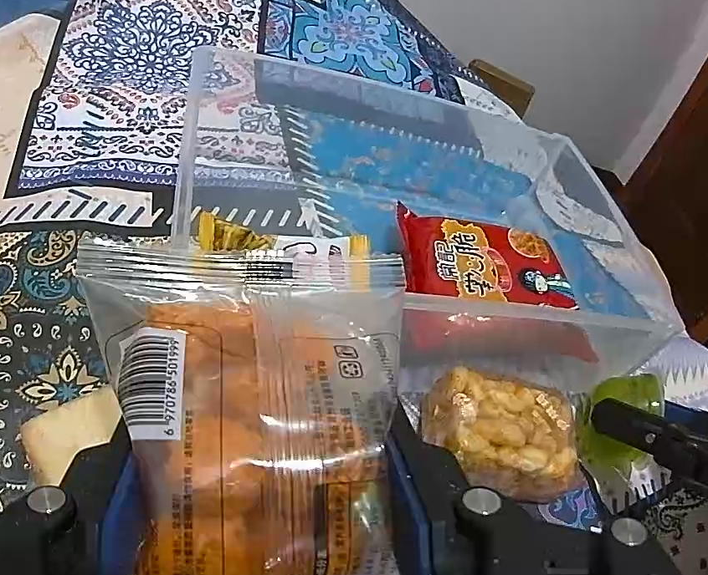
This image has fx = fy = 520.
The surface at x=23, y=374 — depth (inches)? 6.7 in
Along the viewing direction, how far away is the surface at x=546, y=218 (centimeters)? 34.7 cm
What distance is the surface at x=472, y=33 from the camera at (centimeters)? 144.4 cm
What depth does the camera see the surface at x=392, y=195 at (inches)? 13.0 in
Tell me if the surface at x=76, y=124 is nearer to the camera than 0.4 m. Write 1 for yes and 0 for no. 1
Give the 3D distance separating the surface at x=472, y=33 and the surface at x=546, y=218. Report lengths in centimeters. 134.6 cm
